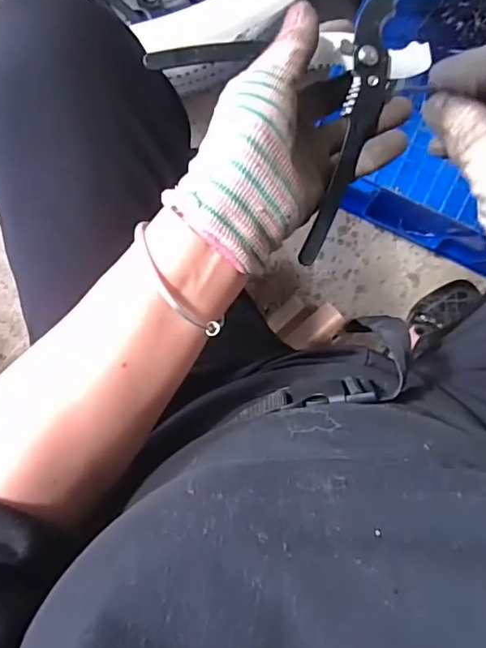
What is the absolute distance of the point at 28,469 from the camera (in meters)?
0.24

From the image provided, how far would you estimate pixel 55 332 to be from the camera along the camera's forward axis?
0.27 m

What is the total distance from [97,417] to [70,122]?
170mm

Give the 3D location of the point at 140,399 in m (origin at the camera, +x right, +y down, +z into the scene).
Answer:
(-0.050, 0.036, 0.266)

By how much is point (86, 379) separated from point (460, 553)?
0.17 m

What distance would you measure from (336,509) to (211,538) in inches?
1.67

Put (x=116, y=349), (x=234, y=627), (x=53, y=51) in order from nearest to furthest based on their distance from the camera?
(x=234, y=627), (x=116, y=349), (x=53, y=51)

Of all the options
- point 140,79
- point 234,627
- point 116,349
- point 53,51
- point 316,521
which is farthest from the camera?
point 140,79

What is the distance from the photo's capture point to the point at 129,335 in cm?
25.6

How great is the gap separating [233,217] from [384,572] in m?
0.16

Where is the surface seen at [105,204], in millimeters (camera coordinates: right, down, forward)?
(-84, -73, 320)

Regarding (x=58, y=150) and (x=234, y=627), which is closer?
(x=234, y=627)

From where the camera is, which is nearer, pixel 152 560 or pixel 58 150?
pixel 152 560

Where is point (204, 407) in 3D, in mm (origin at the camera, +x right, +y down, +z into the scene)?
(-24, 52, 340)

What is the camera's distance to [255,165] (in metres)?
0.25

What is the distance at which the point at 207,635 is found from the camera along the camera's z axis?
0.15 metres

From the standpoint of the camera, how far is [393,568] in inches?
6.48

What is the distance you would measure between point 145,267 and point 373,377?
176 mm

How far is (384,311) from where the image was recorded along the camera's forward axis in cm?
73.1

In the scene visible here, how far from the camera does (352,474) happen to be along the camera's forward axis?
0.20 m

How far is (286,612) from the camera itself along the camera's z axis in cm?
15.9

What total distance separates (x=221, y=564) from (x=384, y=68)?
0.915 feet

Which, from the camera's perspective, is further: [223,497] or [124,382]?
[124,382]
